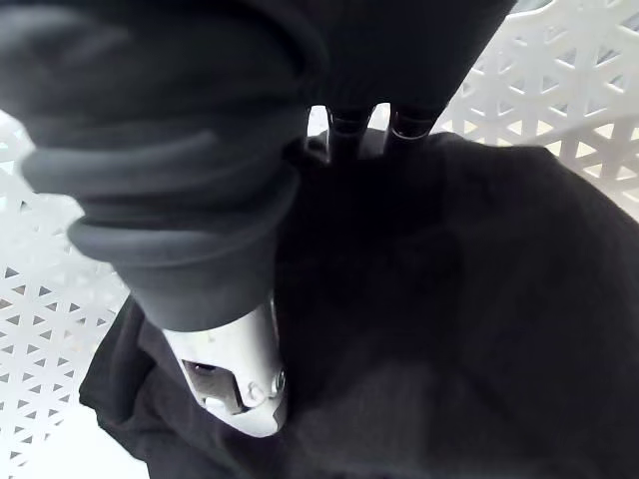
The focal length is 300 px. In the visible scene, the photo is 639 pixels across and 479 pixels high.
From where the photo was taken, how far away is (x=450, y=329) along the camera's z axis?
10.8 centimetres

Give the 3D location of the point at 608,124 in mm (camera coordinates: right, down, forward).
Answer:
(124, -53, 123)

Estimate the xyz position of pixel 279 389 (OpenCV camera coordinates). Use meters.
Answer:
(-0.009, 0.039, 0.085)

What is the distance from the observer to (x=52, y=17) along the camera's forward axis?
32 mm

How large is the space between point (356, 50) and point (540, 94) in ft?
0.366

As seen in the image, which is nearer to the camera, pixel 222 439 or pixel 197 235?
pixel 197 235

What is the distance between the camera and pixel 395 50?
6.3 centimetres

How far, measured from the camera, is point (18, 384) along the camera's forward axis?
17.7cm

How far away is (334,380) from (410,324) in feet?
0.110

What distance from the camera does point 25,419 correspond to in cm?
17.7

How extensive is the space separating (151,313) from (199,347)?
0.012 metres

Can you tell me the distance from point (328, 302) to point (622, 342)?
9.9 centimetres

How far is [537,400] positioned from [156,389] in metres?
0.146

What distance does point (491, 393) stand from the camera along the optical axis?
9.9 cm

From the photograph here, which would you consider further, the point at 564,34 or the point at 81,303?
the point at 81,303

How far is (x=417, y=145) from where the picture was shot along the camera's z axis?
0.413 feet

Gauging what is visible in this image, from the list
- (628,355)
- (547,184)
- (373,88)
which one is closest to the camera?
(373,88)

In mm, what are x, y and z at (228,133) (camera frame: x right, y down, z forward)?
(-13, -19, 49)

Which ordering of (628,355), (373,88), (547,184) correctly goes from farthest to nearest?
1. (547,184)
2. (628,355)
3. (373,88)

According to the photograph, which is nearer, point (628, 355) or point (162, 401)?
point (628, 355)

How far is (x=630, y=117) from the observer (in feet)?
0.389

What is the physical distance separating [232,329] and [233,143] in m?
0.038

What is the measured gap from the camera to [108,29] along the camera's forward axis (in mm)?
34
